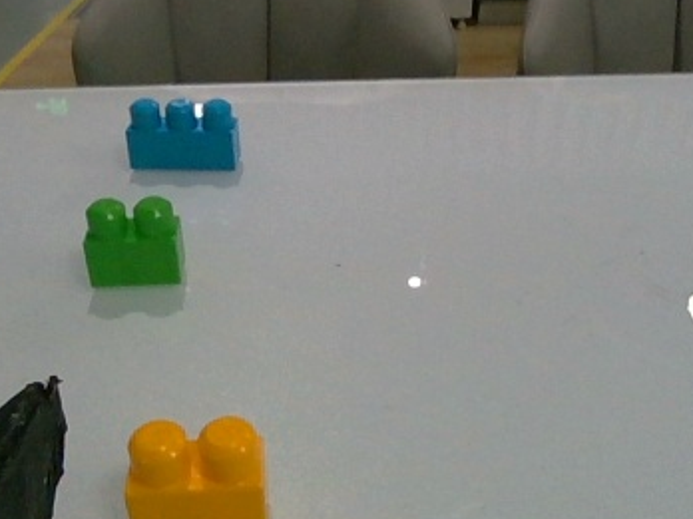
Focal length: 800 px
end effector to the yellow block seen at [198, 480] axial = 169 millimeters
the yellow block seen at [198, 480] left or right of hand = Left
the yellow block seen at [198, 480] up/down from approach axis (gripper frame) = 217 millimeters down
